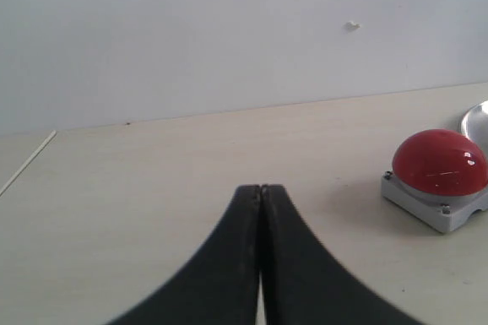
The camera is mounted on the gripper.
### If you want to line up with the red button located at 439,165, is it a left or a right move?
right

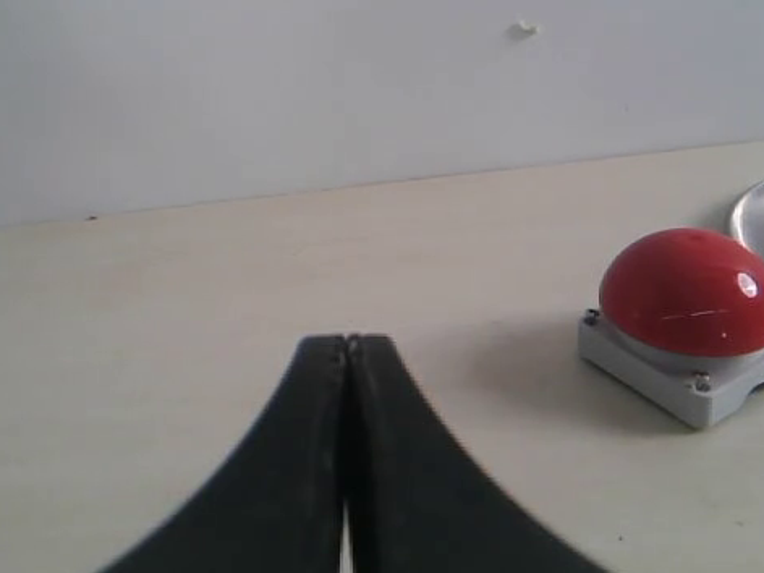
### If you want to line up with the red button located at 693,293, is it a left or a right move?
right

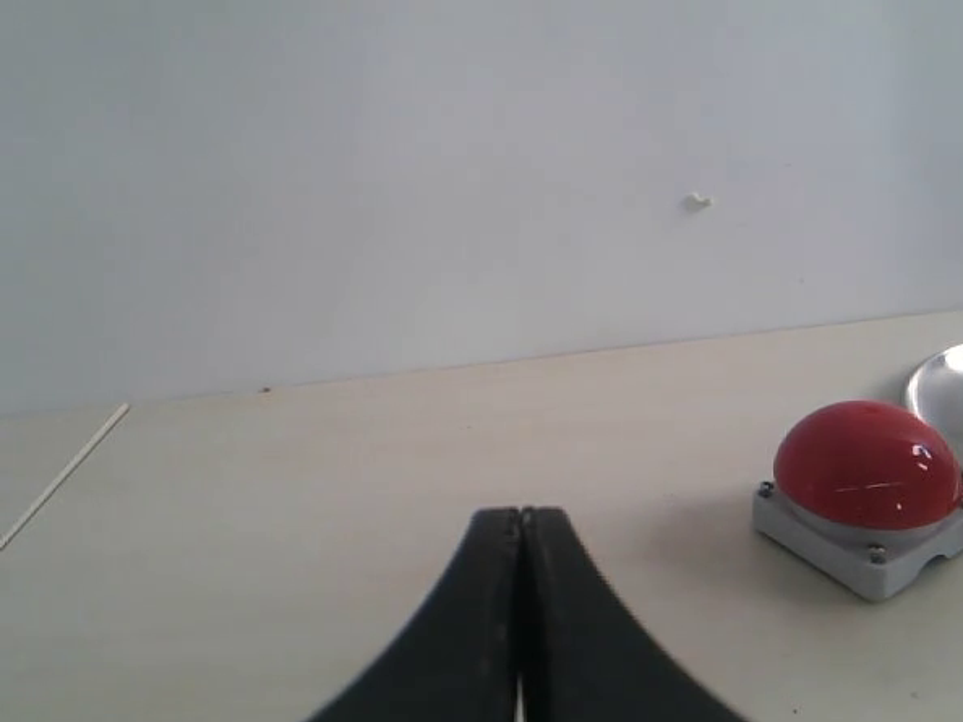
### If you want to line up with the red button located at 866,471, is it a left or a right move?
right

